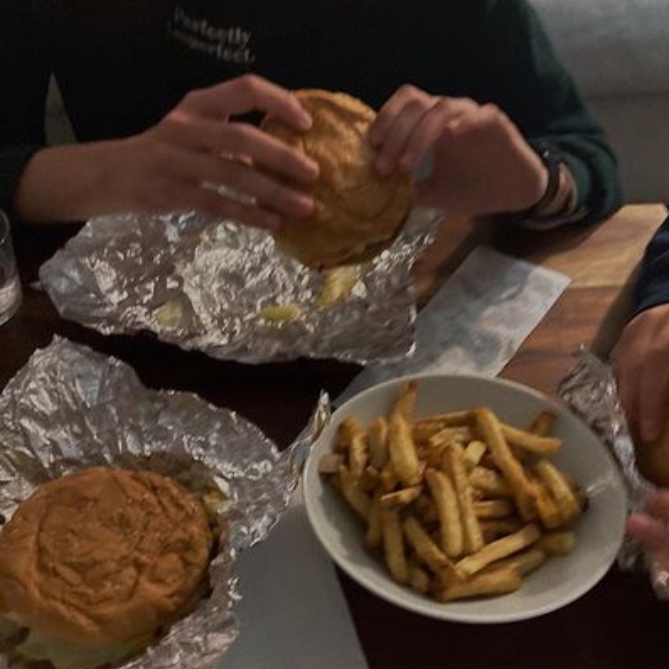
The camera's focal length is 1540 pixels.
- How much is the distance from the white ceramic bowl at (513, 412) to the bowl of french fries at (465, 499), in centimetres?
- My estimate is 11.7cm.
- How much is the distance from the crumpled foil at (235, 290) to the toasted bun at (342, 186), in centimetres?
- My estimate is 15.4cm.
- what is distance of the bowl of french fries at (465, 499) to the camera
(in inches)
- I'd say 35.7in.
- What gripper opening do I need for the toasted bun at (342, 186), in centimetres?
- 11.3cm wide.
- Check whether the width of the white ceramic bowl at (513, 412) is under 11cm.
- no
